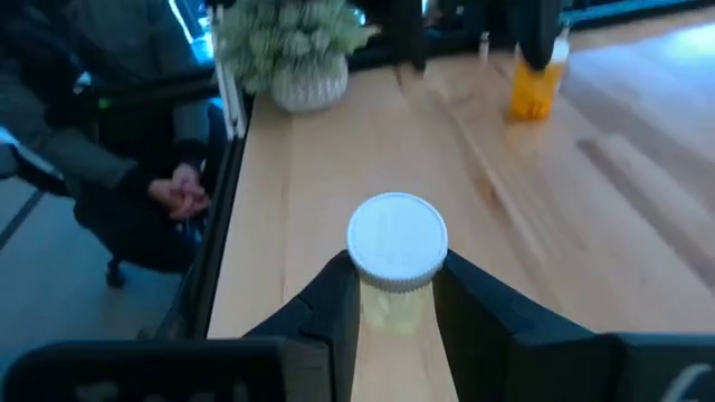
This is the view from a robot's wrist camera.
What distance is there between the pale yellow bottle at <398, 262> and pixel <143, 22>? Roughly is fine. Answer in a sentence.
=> The distance separating the pale yellow bottle at <398, 262> and pixel <143, 22> is roughly 0.95 metres.
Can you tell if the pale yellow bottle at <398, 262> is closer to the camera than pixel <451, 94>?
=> Yes.
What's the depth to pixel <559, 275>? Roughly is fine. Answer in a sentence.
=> Pixel <559, 275> has a depth from the camera of 0.24 metres.
